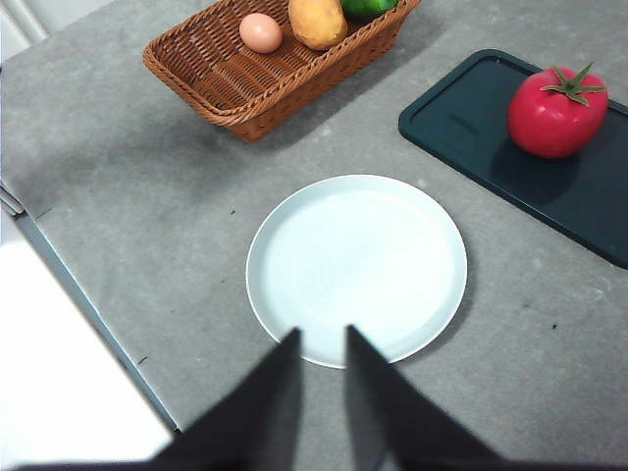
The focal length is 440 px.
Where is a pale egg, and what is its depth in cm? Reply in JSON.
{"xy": [260, 31], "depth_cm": 52.8}
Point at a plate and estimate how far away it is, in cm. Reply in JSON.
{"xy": [360, 250], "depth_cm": 39.5}
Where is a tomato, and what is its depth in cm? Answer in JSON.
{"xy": [556, 110], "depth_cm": 36.9}
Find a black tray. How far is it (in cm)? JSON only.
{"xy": [576, 193], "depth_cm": 39.3}
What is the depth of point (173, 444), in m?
0.071
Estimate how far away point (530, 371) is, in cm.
32.4
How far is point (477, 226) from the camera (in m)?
0.396
